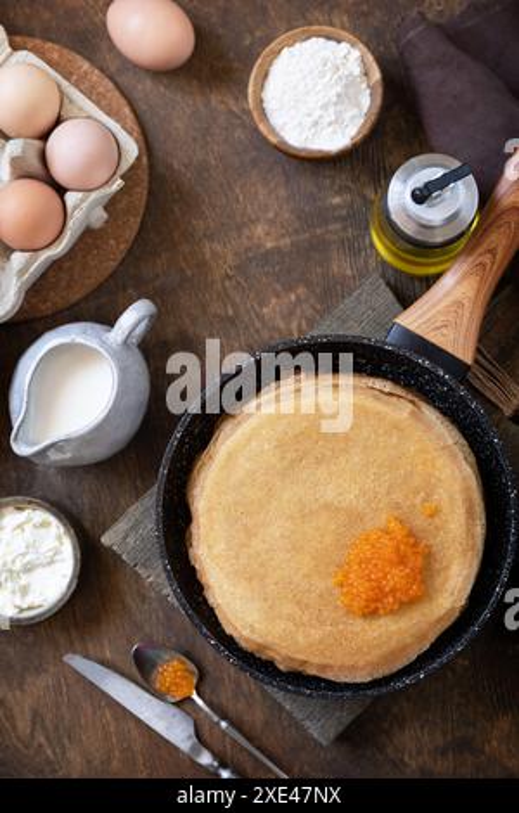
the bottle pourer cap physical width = 5.9 cm.
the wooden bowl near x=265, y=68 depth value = 104.6 cm.
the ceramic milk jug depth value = 101.8 cm.
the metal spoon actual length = 13.7 cm.
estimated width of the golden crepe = 18.1 cm.
